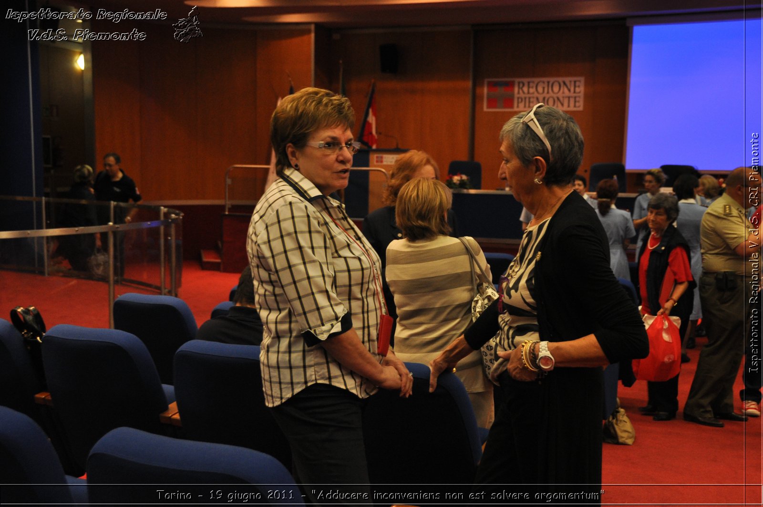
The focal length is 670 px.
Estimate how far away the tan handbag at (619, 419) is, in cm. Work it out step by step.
Endpoints: (618, 399), (618, 444)
Physical size: about 25.4 cm
Apparent size = 444 - 399 = 45 px
Distance = focal length * physical size / apparent size = 670 * 25.4 / 45 = 378.2 cm
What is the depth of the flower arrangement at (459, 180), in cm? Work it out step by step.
Endpoints: (445, 181), (470, 181)
Physical size: about 30.5 cm
Apparent size = 470 - 445 = 25 px
Distance = focal length * physical size / apparent size = 670 * 30.5 / 25 = 817.4 cm
